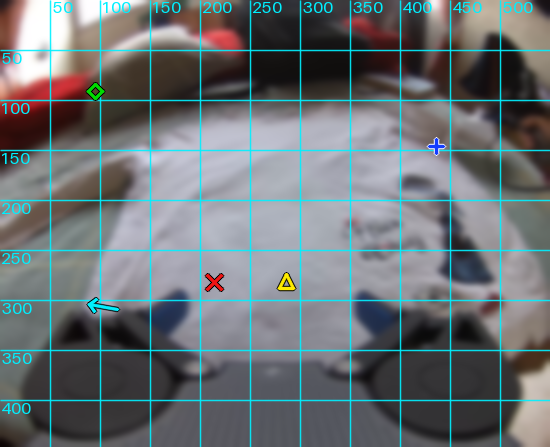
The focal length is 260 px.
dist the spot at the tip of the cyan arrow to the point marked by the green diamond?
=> Best guess: 25.3 inches.
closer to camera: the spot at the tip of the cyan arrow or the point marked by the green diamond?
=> It's the spot at the tip of the cyan arrow.
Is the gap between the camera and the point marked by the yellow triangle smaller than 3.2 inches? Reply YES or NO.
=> NO
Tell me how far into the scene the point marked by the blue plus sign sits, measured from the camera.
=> It's roughly 13.1 inches from the lens.
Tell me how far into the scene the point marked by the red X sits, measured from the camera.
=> 7.4 inches from the camera.
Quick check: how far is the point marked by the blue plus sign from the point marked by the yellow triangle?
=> Close to 13.4 inches.
